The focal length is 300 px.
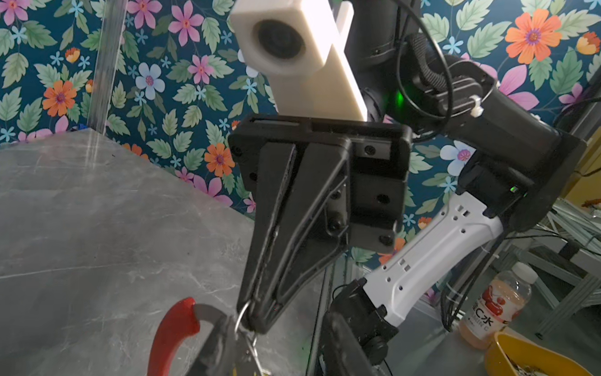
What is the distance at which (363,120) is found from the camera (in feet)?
0.54

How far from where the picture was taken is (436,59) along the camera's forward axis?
0.24 m

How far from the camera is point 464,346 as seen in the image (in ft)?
2.31

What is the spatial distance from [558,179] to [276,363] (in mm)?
439

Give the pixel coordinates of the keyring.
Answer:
(171, 342)

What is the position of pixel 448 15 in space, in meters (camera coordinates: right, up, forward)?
(0.286, 0.314, 0.579)

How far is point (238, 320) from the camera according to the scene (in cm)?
11.9

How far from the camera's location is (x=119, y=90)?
0.78 meters

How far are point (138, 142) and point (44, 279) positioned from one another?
1.557 ft

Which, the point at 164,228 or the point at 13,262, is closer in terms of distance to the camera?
the point at 13,262

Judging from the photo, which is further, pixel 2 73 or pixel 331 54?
pixel 2 73

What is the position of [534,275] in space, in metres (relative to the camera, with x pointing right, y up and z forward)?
(0.472, -0.161, 0.664)

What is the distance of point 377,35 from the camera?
0.20 metres

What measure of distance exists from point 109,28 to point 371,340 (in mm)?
845

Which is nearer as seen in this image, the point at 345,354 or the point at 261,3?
the point at 345,354

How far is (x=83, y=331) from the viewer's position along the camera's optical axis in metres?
0.40

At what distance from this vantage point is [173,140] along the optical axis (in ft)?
2.61

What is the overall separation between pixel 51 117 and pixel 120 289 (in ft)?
1.62
